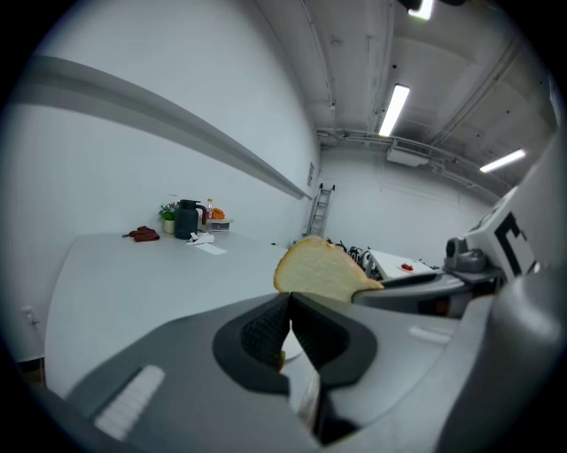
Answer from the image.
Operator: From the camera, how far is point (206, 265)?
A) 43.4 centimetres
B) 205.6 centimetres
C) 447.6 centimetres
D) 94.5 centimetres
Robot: A) 43.4 centimetres
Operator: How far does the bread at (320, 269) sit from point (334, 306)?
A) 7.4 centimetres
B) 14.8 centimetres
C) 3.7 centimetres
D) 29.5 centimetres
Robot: A) 7.4 centimetres
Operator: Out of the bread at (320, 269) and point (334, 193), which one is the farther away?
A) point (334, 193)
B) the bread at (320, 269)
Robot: A) point (334, 193)
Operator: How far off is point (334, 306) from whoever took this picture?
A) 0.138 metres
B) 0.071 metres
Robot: B) 0.071 metres
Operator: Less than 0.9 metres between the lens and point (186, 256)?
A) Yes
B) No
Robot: A) Yes
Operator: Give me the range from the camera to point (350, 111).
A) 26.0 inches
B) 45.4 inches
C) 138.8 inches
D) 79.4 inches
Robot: D) 79.4 inches
